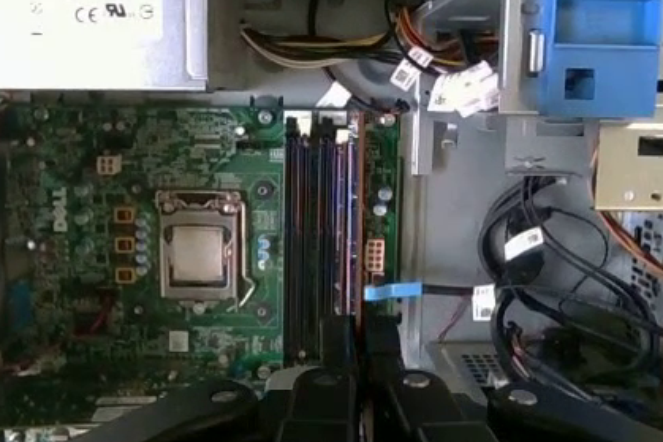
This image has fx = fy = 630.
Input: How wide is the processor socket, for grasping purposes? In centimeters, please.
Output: 5.1 centimetres.
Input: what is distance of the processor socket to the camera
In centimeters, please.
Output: 37.2 centimetres.
